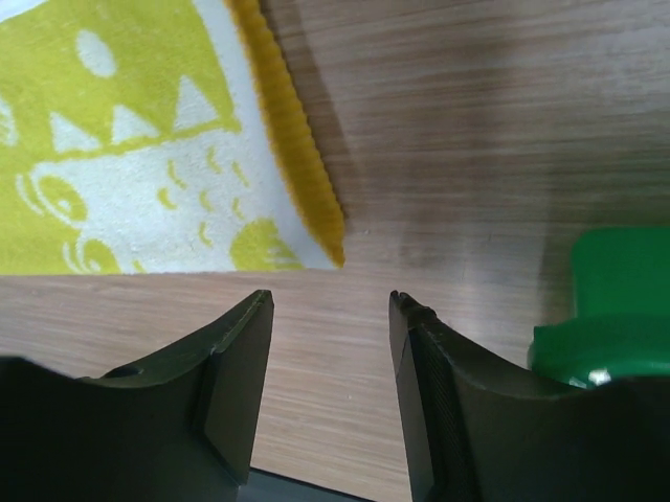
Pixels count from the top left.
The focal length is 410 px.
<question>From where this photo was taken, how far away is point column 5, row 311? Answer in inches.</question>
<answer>12.3</answer>
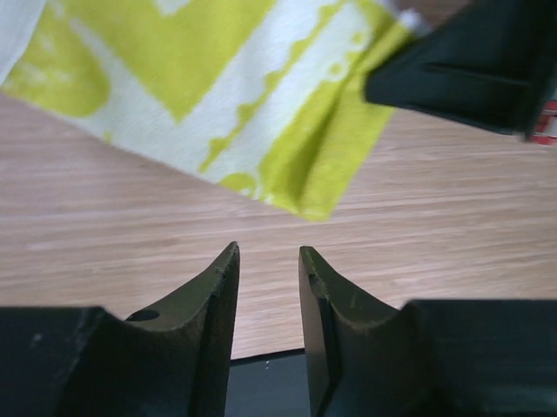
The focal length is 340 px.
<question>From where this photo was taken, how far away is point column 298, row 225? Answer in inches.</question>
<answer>9.5</answer>
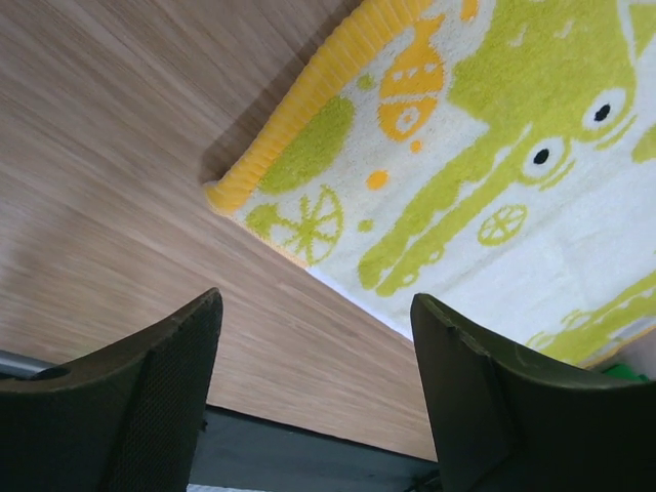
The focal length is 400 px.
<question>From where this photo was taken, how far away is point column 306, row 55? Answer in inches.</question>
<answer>5.9</answer>
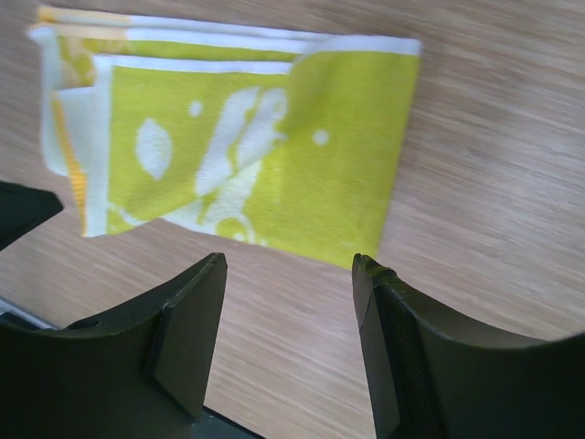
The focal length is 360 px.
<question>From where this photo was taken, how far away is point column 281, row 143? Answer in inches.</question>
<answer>8.2</answer>
